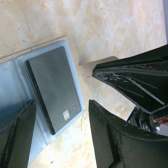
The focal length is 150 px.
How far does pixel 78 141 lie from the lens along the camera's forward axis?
8.27 inches

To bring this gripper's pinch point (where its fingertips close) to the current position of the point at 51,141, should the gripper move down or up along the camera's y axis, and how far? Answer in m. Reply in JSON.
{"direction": "down", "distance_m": 0.048}

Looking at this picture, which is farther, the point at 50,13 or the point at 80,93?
the point at 80,93

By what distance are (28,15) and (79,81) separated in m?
0.102

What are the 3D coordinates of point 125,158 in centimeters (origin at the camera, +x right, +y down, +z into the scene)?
(1.7, 3.0, 6.4)

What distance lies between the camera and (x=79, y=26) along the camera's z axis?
0.668 feet

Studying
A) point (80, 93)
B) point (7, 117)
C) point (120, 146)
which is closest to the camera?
point (120, 146)

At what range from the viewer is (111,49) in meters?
0.272

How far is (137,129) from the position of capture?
86 millimetres

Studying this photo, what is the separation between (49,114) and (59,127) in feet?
0.080

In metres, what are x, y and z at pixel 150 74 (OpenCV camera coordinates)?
(0.060, -0.009, 0.146)

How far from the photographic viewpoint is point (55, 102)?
0.164 metres

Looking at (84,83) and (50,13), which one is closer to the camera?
(50,13)

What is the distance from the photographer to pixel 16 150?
0.083 m

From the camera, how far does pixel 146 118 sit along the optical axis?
0.382m

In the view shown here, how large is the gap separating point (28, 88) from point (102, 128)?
0.265 feet

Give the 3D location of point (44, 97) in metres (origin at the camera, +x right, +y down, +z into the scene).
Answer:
(-0.040, 0.014, 0.152)

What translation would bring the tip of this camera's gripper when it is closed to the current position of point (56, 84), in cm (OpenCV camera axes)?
(-0.8, -1.8, 1.6)

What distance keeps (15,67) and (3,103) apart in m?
0.033

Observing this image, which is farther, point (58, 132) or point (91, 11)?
point (91, 11)

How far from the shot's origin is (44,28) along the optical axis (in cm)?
15.9

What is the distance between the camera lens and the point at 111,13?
10.52 inches

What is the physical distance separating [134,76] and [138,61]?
0.017 m

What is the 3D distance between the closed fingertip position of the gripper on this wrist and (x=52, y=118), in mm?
26

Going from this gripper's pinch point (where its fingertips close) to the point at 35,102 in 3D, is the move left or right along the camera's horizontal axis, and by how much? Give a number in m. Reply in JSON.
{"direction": "left", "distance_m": 0.025}

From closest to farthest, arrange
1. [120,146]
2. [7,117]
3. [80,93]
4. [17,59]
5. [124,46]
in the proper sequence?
1. [120,146]
2. [7,117]
3. [17,59]
4. [80,93]
5. [124,46]

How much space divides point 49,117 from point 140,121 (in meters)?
0.264
